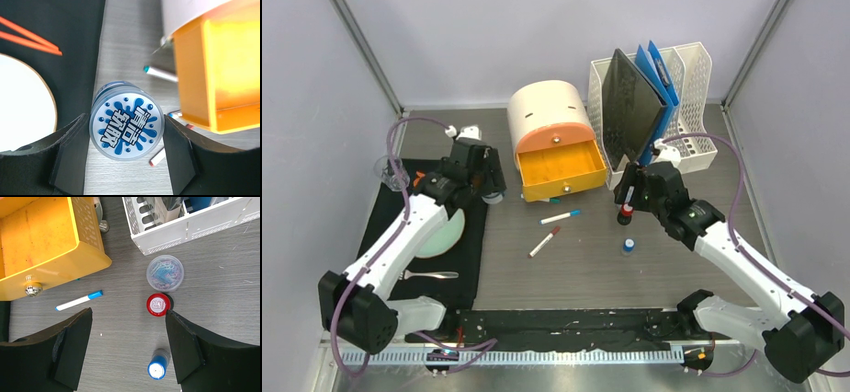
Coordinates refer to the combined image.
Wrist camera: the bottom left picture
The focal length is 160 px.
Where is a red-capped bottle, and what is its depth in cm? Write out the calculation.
Position in the image: (157, 304)
Endpoints: (146, 305), (170, 303)
Apparent size = sqrt((170 - 146)^2 + (305 - 303)^2) = 24 px
Actual size ≈ 3.6 cm
Distance from the camera = focal length * actual size / apparent size = 160 * 3.6 / 24 = 24.0 cm
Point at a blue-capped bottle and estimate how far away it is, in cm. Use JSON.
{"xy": [157, 369], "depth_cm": 23.8}
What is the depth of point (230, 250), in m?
0.275
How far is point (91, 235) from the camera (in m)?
0.204
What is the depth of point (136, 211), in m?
0.327
